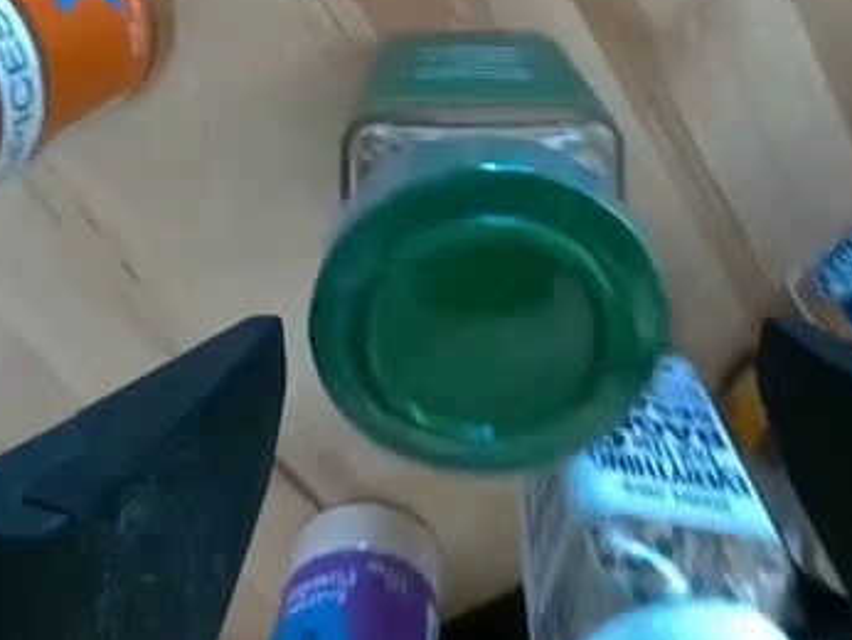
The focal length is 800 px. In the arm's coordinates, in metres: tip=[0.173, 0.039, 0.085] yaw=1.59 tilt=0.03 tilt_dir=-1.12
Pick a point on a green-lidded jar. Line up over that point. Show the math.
Green-lidded jar: pixel (488, 308)
Going straight down, the gripper lands at: (530, 353)
Offset right in the image ≈ -0.006 m
Offset up in the image ≈ 0.010 m
Image right, in the arm's axes = (cos(yaw), sin(yaw)) = (cos(1.59), sin(1.59)) = (-0.019, 1.000)
Image up, in the arm's axes = (-sin(yaw), cos(yaw)) = (-1.000, -0.019)
Move = offset right × image right + offset up × image up = -0.006 × (-0.019, 1.000) + 0.010 × (-1.000, -0.019) = (-0.010, -0.006) m
New position = tip + move = (0.173, 0.039) + (-0.010, -0.006) = (0.163, 0.033) m
Distance to move = √((-0.010)² + (-0.006)²) = 0.012 m
Lined up before moving (within 0.02 m)? 0.012 < 0.02, so yes
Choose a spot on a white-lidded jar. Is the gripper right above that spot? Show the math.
White-lidded jar: pixel (363, 589)
Going straight down, the gripper lands at: (530, 353)
Offset right in the image ≈ -0.036 m
Offset up in the image ≈ -0.114 m
Image right, in the arm's axes = (cos(yaw), sin(yaw)) = (cos(1.59), sin(1.59)) = (-0.019, 1.000)
Image up, in the arm's axes = (-sin(yaw), cos(yaw)) = (-1.000, -0.019)
Move = offset right × image right + offset up × image up = -0.036 × (-0.019, 1.000) + (-0.114) × (-1.000, -0.019) = (0.115, -0.034) m
New position = tip + move = (0.173, 0.039) + (0.115, -0.034) = (0.288, 0.005) m
Distance to move = √(0.115² + (-0.034)²) = 0.120 m
Lined up (within 0.02 m)? 0.120 ≥ 0.02, so no
